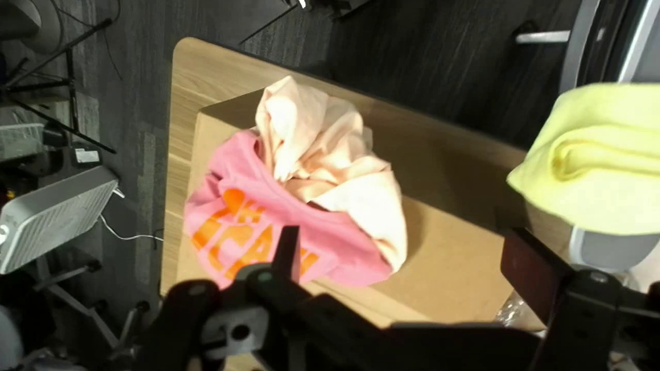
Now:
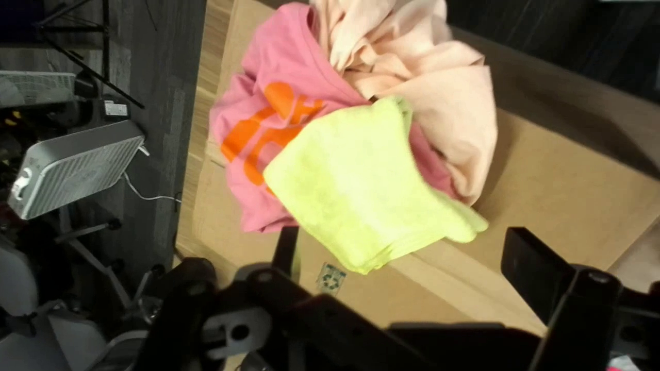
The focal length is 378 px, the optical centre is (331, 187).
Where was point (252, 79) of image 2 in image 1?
[218, 179]
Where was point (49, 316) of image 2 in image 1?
[35, 365]
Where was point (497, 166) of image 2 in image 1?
[413, 237]
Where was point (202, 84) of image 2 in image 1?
[174, 150]
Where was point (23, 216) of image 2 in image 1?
[2, 271]
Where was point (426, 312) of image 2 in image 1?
hidden
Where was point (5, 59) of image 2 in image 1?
out of view
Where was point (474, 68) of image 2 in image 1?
[382, 173]
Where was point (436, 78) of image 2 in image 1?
[356, 184]
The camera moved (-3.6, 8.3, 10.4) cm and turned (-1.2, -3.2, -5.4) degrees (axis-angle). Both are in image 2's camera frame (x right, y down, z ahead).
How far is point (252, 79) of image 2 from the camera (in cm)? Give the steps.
Same point in image 1: (218, 179)
Lens distortion: small
With the camera's turn undone = (218, 179) rotated by (1.2, 3.2, 5.4) degrees = (242, 162)
Shift in y = 162 - 79 = 83 px
Pixels from centre = 162 - 187 = -25 px
Depth = (focal length · move down - pixels from centre · move ahead) / shift = (378 · 8.3 - (-25) · 10.4) / 83 = (3137.4 - (-260)) / 83 = 3397.4 / 83 = 40.9 cm
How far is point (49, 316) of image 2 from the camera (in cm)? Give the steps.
Same point in image 1: (35, 365)
Lens distortion: small
With the camera's turn undone = (35, 365) rotated by (1.2, 3.2, 5.4) degrees = (56, 322)
Shift in x = 56 - 49 = 7 px, too small to triangulate
Depth ≈ 209.0 cm
